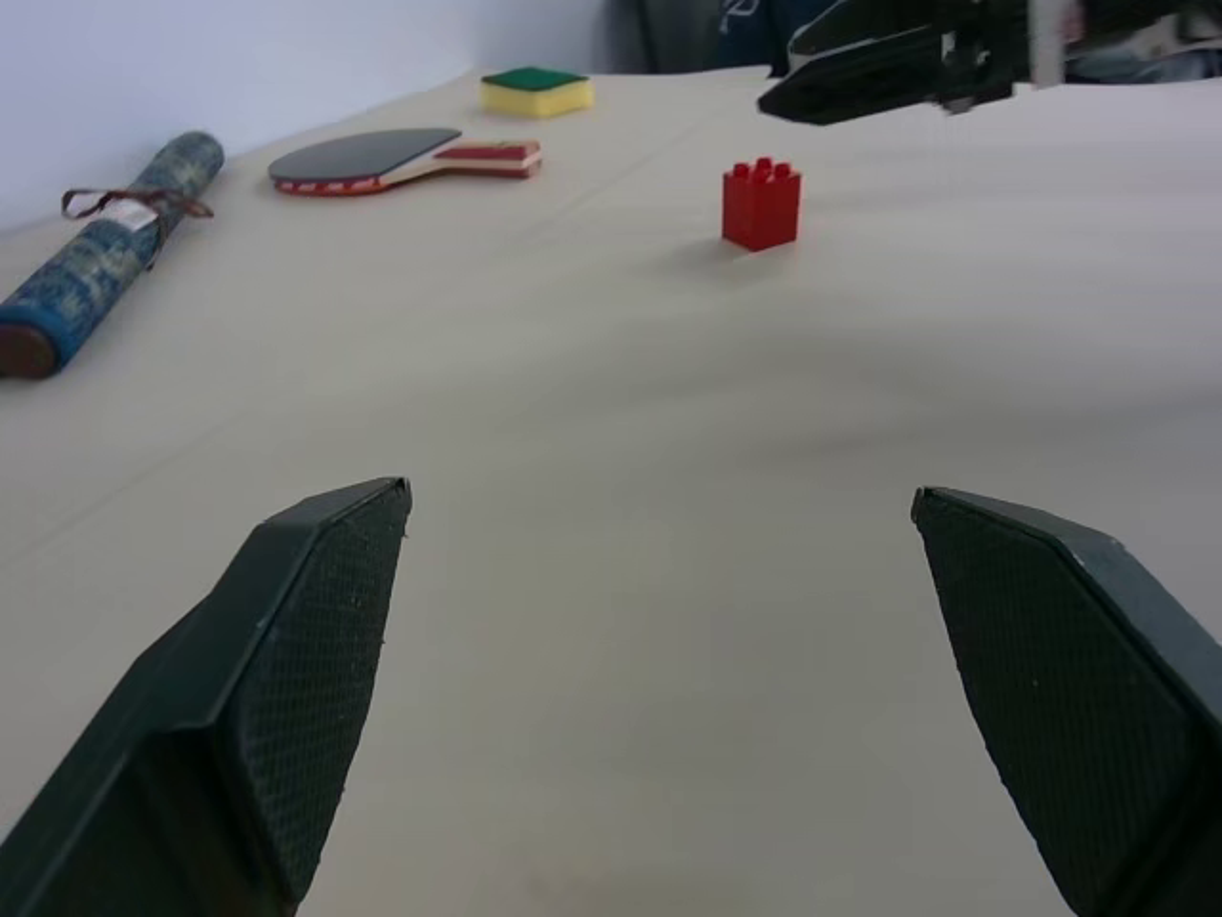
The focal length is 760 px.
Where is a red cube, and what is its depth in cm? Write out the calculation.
Location: (762, 205)
Endpoints: (761, 157), (761, 249)
Span in pixels = 249 − 157 = 92 px
Real span ≈ 4.9 cm
Distance = focal length × real span ÷ span in pixels = 760 × 4.9 ÷ 92 = 40.5 cm
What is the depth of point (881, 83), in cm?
29.5
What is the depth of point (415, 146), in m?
0.62
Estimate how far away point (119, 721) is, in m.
0.06
